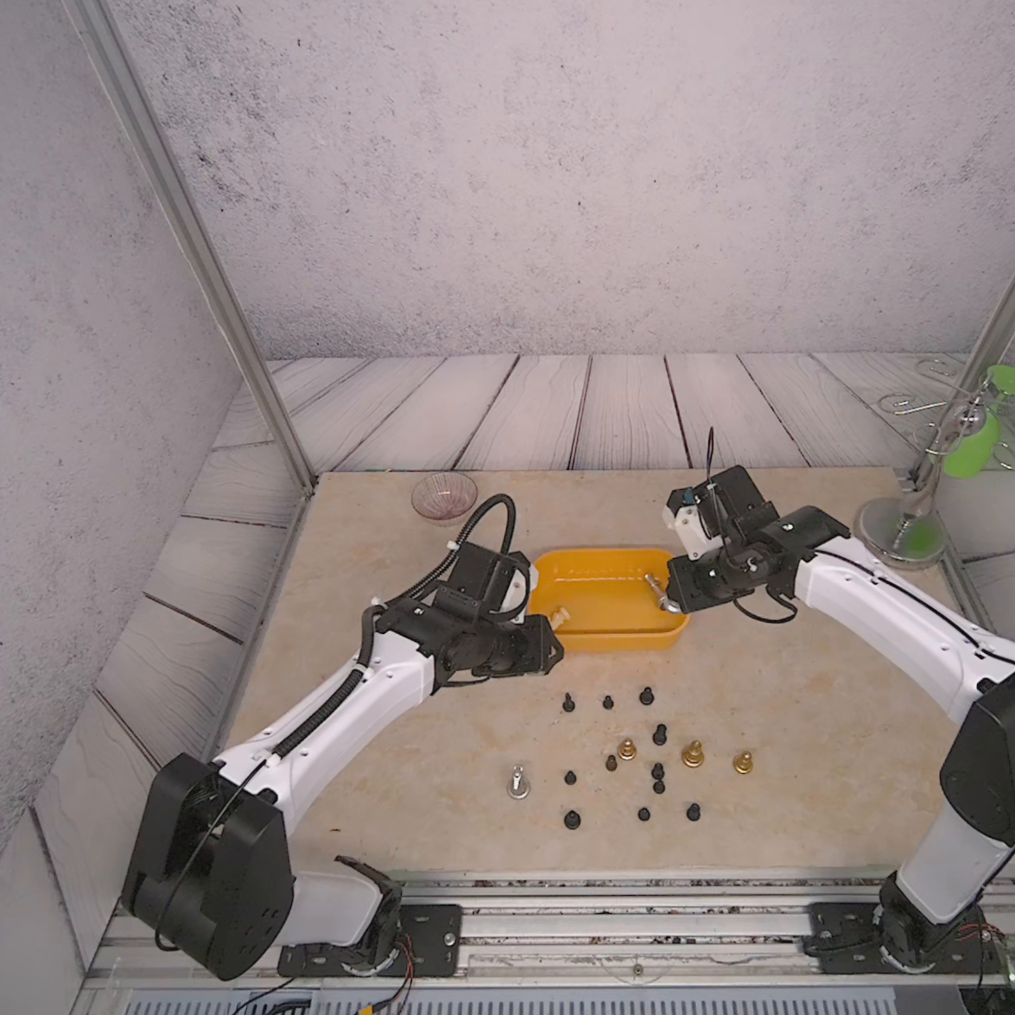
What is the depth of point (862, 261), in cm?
96.0
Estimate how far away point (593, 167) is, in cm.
86.6
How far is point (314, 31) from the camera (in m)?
0.75
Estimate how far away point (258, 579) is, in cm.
111.3
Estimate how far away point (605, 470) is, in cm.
126.5
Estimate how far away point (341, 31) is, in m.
0.75
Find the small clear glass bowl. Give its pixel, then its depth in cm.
(443, 497), 118.3 cm
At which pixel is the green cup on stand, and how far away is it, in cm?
(965, 459), 101.4 cm
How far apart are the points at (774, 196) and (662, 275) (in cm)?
18.3
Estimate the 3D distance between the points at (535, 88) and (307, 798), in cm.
80.9
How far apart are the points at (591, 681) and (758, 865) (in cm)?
32.0
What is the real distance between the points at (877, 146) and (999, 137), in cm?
15.6
